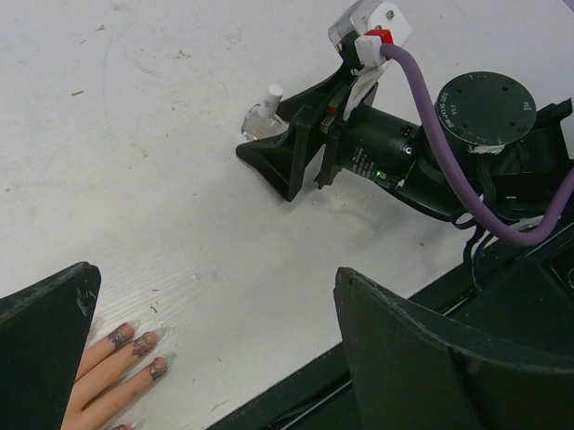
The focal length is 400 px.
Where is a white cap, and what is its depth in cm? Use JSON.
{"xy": [275, 92], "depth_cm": 38.8}
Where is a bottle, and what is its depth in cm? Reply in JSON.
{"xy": [264, 125], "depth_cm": 41.1}
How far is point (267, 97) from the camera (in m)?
0.395
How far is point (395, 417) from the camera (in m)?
0.094
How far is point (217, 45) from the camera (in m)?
0.468
